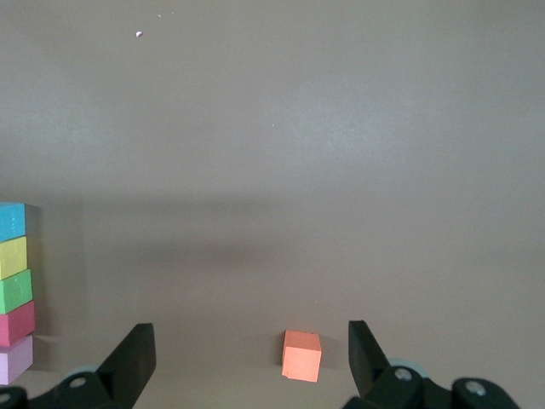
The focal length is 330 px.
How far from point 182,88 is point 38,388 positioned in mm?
649

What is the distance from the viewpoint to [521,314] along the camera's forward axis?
23.67 inches

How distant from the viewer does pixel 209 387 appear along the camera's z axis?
2.091 ft

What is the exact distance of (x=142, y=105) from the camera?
564 millimetres

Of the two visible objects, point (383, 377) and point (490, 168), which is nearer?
point (383, 377)

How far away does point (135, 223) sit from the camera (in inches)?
23.39

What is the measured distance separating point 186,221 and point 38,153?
289 millimetres

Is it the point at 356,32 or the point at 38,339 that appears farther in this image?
the point at 38,339

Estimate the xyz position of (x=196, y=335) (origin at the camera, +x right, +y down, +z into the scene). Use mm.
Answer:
(-148, 245, 622)

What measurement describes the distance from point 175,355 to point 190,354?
28mm

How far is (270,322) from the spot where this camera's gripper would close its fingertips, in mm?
478

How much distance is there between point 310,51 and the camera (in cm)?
54.4

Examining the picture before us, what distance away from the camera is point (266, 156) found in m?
0.571

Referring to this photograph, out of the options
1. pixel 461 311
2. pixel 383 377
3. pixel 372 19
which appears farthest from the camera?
pixel 461 311

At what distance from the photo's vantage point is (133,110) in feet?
1.854

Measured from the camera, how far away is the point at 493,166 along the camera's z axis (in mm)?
564

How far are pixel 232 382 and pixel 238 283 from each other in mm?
202

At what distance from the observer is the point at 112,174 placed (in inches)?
22.92

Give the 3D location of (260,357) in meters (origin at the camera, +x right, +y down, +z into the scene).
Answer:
(-0.027, 0.289, 0.626)

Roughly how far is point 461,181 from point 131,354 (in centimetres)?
59.2

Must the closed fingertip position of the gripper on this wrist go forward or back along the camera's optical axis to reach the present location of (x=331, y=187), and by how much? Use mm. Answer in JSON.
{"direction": "forward", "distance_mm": 412}

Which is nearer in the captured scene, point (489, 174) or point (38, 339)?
point (489, 174)

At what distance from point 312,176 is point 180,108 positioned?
255mm

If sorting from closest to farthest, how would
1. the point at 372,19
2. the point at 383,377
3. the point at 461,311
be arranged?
the point at 383,377, the point at 372,19, the point at 461,311

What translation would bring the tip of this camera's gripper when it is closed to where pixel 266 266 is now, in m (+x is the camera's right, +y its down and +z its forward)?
(-0.003, 0.050, 0.436)

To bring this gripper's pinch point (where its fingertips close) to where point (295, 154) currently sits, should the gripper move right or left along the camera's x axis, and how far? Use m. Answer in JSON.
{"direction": "right", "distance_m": 0.048}

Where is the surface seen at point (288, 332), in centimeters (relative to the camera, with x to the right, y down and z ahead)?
(2.5, 23.6, 61.1)
